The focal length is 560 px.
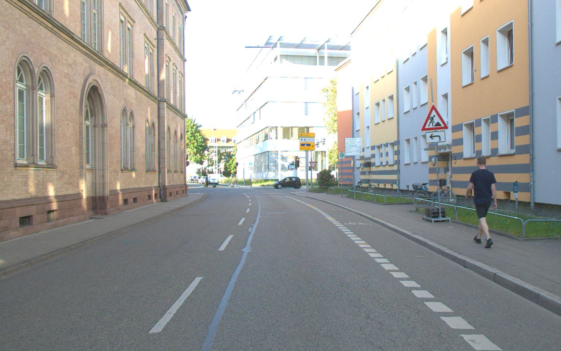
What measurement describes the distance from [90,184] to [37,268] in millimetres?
12241

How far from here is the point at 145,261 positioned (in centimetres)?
1047

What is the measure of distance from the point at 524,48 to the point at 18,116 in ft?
48.9

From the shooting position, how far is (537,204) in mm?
16701

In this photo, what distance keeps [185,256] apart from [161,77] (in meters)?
25.1

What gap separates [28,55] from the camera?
1524cm

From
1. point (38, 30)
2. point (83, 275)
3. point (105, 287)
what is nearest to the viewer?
point (105, 287)

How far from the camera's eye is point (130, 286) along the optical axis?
26.4 ft

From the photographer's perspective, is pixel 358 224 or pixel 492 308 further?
pixel 358 224

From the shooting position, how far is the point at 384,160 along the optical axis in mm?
36456

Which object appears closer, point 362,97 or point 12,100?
point 12,100

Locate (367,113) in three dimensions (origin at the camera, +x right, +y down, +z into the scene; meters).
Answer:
(6.41, -4.31, 40.70)

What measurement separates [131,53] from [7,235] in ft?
52.4

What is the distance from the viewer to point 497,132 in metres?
19.0

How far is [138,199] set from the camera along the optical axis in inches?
1105

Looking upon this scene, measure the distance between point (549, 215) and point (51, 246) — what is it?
39.3 feet

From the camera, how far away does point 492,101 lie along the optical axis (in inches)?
769

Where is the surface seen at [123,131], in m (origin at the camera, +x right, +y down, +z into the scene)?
(-7.32, -1.98, 26.37)

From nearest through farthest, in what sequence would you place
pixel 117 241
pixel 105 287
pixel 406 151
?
pixel 105 287
pixel 117 241
pixel 406 151

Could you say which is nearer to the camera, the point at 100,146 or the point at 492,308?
the point at 492,308

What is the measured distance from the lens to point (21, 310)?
6.91 meters

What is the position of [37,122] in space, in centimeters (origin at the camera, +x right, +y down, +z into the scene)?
(-676, -141, 1581)

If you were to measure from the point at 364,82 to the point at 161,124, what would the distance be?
620 inches
